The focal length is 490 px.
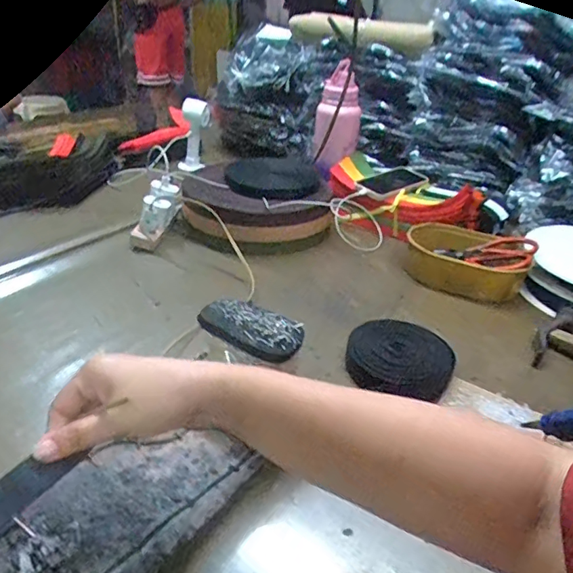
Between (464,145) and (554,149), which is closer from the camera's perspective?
(554,149)

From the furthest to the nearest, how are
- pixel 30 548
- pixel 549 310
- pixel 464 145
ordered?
pixel 464 145, pixel 549 310, pixel 30 548

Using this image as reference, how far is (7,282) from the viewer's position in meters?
0.71

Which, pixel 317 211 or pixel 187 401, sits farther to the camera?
pixel 317 211

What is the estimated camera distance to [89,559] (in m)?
0.35

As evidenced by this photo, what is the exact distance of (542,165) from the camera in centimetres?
86.6

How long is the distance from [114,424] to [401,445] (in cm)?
18.0

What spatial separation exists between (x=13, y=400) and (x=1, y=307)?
0.532 feet

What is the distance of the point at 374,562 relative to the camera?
15.42 inches

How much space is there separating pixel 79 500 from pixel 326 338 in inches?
13.41

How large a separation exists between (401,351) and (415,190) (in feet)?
1.52

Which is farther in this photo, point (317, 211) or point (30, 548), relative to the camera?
point (317, 211)

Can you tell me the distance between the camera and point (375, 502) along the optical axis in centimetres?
31.6

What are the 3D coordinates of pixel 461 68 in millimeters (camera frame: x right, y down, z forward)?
(301, -374, 846)

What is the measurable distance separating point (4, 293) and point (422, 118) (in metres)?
0.79

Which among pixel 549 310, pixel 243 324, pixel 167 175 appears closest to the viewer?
pixel 243 324

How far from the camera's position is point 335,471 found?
31.8cm

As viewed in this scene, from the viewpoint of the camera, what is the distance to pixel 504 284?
28.77 inches

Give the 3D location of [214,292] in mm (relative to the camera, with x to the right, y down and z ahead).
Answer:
(-103, 9, 701)

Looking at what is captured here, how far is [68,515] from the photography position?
14.87 inches

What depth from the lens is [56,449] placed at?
307 mm

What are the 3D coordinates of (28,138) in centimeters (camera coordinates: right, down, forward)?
(-59.2, -33.9, 112.8)

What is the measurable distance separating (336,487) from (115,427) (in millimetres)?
147
